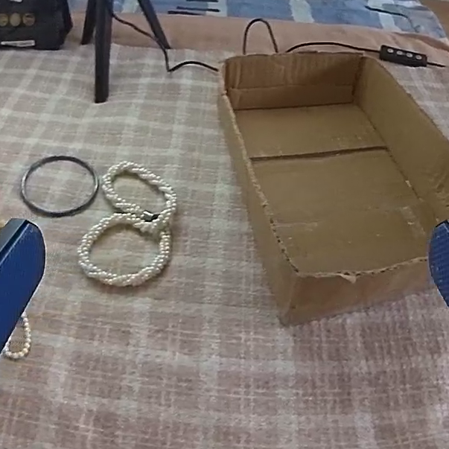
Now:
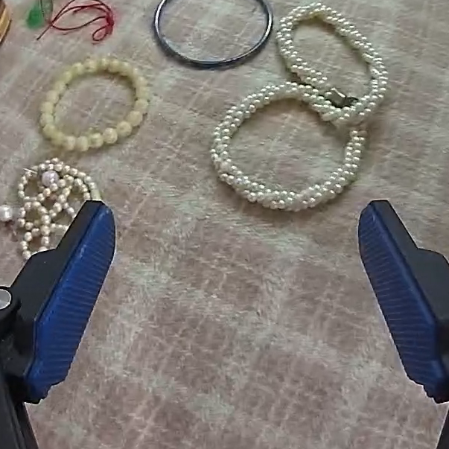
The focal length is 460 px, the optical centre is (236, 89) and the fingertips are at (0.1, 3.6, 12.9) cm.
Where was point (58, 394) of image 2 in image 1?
[24, 426]
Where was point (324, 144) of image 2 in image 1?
[146, 245]
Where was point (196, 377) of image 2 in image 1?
[109, 391]
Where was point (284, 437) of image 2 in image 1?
[176, 412]
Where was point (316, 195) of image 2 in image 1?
[148, 272]
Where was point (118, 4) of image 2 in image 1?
out of view
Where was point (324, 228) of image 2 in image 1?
[158, 290]
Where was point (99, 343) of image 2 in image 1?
[44, 386]
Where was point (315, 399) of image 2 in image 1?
[186, 385]
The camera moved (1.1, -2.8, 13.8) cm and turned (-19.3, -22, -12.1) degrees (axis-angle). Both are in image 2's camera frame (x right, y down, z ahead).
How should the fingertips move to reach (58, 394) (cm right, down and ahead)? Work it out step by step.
Same point in image 1: (24, 426)
Lens distortion: too large to triangulate
Estimated depth: about 15.0 cm
Right of the camera: about -7.5 cm
Down from the camera: about 12.8 cm
Offset = (right, down, depth) - fingertips = (-7.5, 12.8, 15.0) - (0.1, 3.6, 12.9) = (-7.6, 9.2, 2.1) cm
Between the fingers? no
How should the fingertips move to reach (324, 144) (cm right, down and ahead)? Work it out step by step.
Same point in image 1: (146, 245)
Lens distortion: too large to triangulate
Estimated depth: about 21.8 cm
Right of the camera: about 4.3 cm
Down from the camera: about 2.7 cm
Offset = (right, down, depth) - fingertips = (4.3, 2.7, 21.8) - (0.1, 3.6, 12.9) = (4.2, -0.9, 8.9) cm
Between the fingers? no
